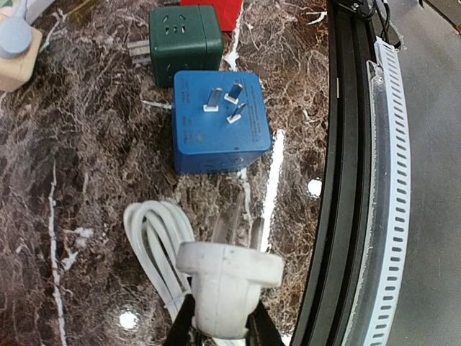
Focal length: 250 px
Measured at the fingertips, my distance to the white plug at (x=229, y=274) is 4.3 centimeters.
